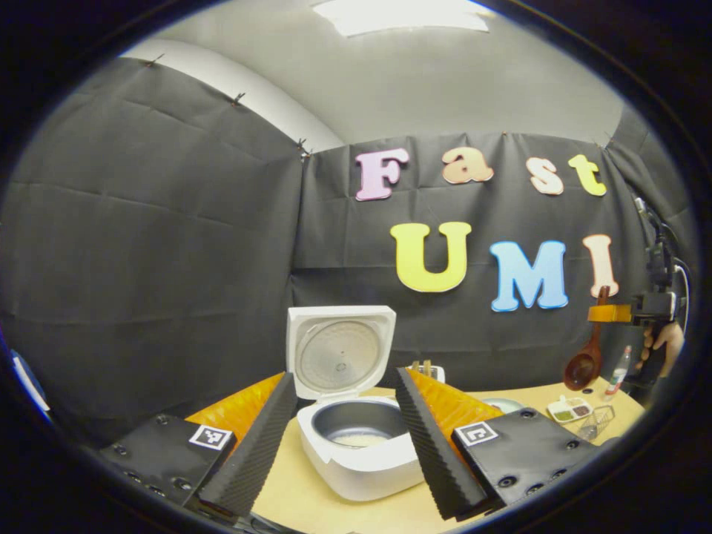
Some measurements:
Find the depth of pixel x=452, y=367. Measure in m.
About 0.855 m.
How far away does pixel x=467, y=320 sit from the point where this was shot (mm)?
About 878 mm.
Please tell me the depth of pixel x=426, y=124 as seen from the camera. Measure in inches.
About 93.2 in.
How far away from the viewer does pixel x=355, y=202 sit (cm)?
About 121.6 cm.
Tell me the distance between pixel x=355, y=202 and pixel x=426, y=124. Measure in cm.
About 219.8 cm.
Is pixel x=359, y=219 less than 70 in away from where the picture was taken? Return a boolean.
True
